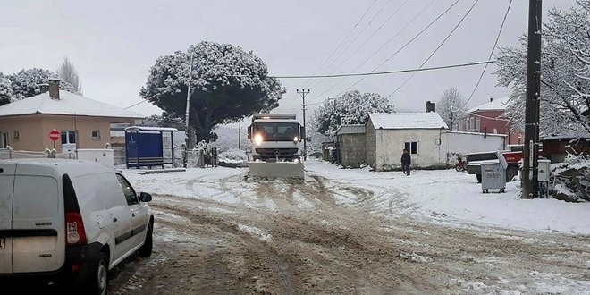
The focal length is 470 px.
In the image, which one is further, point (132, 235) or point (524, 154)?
point (524, 154)

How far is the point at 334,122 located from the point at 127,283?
55.0m

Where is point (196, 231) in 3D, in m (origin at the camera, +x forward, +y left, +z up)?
(10.30, 2.16, -1.85)

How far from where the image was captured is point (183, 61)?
4978 centimetres

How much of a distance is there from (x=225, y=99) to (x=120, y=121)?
1300 centimetres

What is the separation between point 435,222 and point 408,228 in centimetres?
139

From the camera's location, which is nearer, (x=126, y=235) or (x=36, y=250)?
(x=36, y=250)

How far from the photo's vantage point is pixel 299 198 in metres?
16.4

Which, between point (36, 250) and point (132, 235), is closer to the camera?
point (36, 250)

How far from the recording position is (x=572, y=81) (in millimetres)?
14352

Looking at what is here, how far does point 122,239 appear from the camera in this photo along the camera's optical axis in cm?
623

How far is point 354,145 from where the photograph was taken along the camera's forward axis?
39875 mm

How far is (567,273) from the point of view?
6.86 meters

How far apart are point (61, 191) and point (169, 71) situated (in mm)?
45527

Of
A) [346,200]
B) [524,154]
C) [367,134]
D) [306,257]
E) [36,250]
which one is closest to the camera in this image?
[36,250]

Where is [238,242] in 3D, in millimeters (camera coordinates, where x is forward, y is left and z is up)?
(9102, 1099, -1843)

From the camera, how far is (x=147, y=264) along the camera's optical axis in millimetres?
7441

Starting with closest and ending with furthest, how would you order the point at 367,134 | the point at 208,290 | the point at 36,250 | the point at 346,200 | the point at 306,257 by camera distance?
the point at 36,250 → the point at 208,290 → the point at 306,257 → the point at 346,200 → the point at 367,134

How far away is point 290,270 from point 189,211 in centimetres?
698

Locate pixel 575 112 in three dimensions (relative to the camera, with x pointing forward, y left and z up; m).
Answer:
(14.66, -8.74, 1.10)

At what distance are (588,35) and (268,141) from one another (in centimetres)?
1379

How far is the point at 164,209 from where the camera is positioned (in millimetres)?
13688

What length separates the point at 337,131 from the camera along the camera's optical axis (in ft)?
145
